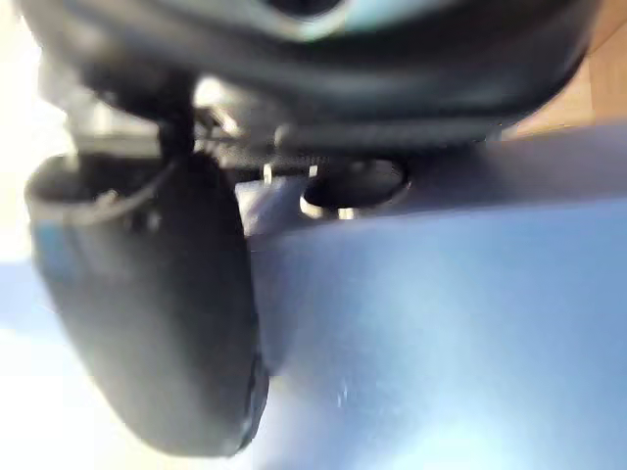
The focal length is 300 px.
What's the camera depth reading for the cover at <442, 323>?
Answer:
6.9 centimetres
Estimate the distance from the camera to the spot at <348, 251>.
Answer:
6.6 centimetres
Say which is nearer to the lens: the spot at <316, 436> or the spot at <327, 121>.
Answer:
The spot at <327, 121>
Distance, the cover at <442, 323> to the spot at <444, 195>?
Answer:
3.0 centimetres
If you stretched a string from the spot at <348, 251> straight to the spot at <361, 301>, how long would it be?
Answer:
1.3 centimetres
Camera distance of the spot at <539, 289>?
Answer:
6.4 centimetres
